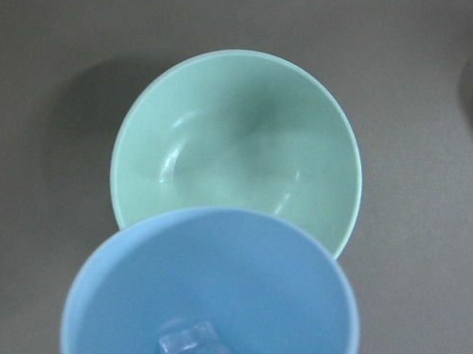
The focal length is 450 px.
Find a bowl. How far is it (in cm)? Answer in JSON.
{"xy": [239, 271], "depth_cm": 16.0}
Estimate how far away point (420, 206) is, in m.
0.30
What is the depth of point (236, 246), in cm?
15.8
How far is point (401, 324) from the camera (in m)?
0.29
